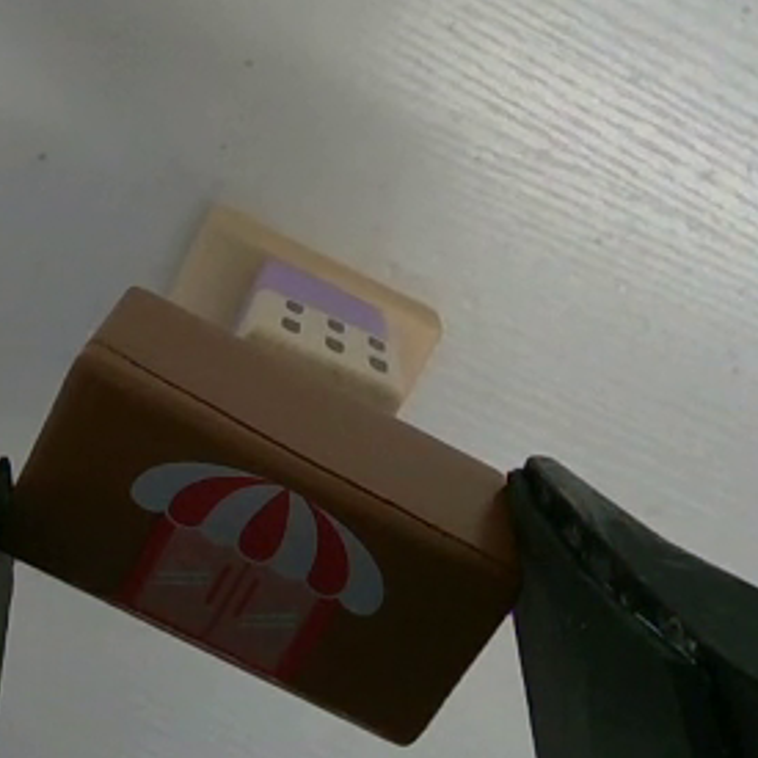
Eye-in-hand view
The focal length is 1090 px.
* **the brown block longest visible dimension:** 0.059 m
* **depth of the brown block:** 0.129 m
* **the brown block physical width:** 0.036 m
